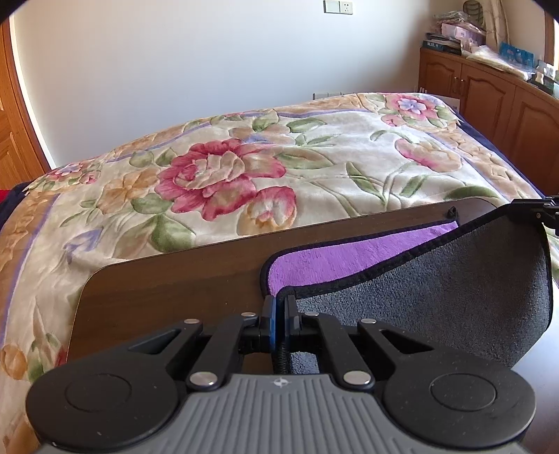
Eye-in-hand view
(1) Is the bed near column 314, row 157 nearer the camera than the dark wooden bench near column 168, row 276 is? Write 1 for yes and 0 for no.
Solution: 0
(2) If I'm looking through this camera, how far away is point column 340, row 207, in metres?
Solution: 0.372 metres
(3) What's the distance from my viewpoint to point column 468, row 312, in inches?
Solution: 6.7 inches
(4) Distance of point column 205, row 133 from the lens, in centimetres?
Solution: 59.6 centimetres
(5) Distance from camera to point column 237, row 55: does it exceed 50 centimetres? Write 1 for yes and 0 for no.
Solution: 1
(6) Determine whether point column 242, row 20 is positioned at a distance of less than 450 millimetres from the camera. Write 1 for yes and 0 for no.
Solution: 0
